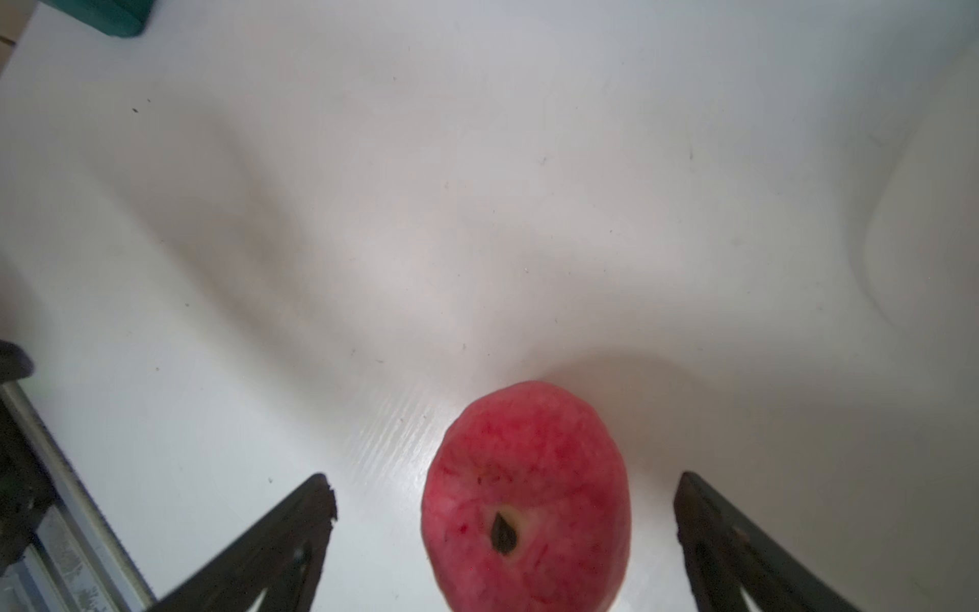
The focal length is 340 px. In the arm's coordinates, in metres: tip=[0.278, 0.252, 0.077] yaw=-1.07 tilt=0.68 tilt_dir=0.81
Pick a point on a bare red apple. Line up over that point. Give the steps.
Bare red apple: pixel (527, 504)
Where the gripper would land: (498, 496)
Offset right in the image ≈ 0.008 m
Offset up in the image ≈ -0.002 m
Image right, in the arm's axes = (cos(yaw), sin(yaw)) = (cos(-1.07), sin(-1.07)) = (0.480, -0.877)
Image up, in the arm's axes = (-sin(yaw), cos(yaw)) = (0.877, 0.480)
Move = offset right × image right + offset up × image up = 0.008 × (0.480, -0.877) + (-0.002) × (0.877, 0.480) = (0.002, -0.008) m
Target = tip + move = (0.278, 0.252) + (0.002, -0.008) = (0.280, 0.244) m
Distance to move = √(0.002² + (-0.008)²) = 0.008 m
Lined up to begin with (within 0.02 m)? 0.008 < 0.02, so yes
